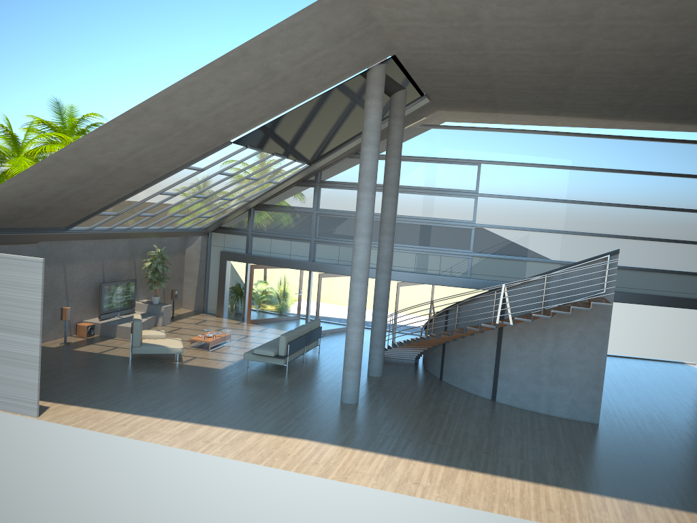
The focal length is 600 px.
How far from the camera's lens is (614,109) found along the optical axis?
1554cm

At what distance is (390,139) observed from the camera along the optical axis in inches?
565

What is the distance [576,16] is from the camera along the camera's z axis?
8981 millimetres

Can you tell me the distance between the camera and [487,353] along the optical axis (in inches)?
537

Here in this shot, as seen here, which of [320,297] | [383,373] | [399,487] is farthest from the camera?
[320,297]

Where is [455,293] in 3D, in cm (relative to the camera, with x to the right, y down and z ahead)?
(580, 175, 3263)

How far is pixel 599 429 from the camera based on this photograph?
39.9ft

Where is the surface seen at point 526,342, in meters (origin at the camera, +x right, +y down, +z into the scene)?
(3.84, 1.75, 13.01)

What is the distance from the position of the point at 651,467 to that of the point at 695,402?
216 inches

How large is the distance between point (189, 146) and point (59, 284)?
6.37m

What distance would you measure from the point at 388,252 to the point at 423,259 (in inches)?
158

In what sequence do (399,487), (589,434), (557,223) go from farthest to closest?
(557,223) → (589,434) → (399,487)

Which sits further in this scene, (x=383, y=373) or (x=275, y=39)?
(x=383, y=373)

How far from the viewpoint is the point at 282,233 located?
19.8m

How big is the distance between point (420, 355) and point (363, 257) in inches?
195

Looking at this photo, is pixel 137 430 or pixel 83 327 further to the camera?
pixel 83 327

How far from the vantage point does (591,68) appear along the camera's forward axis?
11810 mm

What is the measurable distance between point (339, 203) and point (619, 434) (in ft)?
34.2

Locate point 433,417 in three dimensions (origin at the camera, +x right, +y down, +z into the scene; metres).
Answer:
(1.71, 3.12, 12.07)

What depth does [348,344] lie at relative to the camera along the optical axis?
41.0 feet

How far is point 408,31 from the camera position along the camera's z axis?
1040cm

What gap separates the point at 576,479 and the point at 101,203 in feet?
36.2

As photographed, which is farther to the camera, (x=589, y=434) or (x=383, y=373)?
(x=383, y=373)
